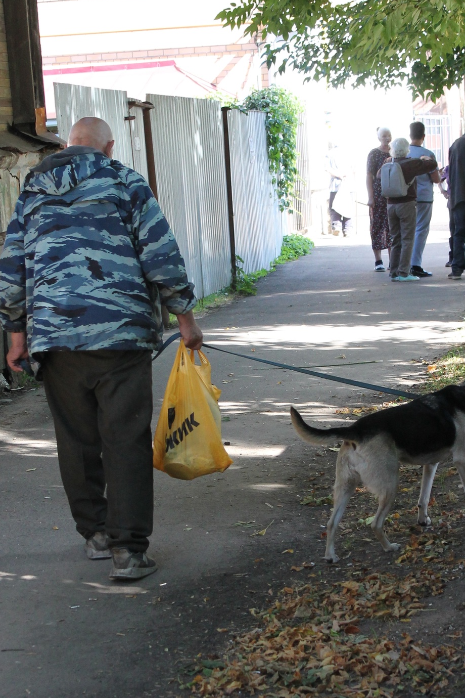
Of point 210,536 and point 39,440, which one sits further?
point 39,440

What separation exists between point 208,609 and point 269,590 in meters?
0.35

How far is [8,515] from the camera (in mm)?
6270

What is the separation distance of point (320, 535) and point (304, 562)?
0.43 metres

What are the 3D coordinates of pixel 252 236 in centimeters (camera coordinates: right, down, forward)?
(37, -200, 1889)

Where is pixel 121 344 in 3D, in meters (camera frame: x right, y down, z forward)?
(-0.53, -0.02, 4.97)

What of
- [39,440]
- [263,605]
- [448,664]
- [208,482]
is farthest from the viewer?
[39,440]

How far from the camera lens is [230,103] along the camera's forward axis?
2096 cm

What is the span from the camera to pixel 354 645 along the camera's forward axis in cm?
409

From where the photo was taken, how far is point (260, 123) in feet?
67.4

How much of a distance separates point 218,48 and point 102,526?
28284 millimetres

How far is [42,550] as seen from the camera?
18.5 ft

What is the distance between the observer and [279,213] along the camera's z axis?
883 inches

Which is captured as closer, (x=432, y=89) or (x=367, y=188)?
(x=432, y=89)

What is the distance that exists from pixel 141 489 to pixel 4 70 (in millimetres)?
7044

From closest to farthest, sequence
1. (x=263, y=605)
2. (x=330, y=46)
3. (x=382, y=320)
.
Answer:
1. (x=263, y=605)
2. (x=382, y=320)
3. (x=330, y=46)

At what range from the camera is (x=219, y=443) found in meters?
5.30

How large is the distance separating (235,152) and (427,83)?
5.27 m

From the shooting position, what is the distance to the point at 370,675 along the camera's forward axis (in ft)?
12.5

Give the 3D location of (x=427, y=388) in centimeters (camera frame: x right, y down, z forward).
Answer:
(159, 32, 847)

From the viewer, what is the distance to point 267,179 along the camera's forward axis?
21.0 metres

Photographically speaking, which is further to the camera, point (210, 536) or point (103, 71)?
point (103, 71)

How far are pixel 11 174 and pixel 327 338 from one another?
12.6 feet
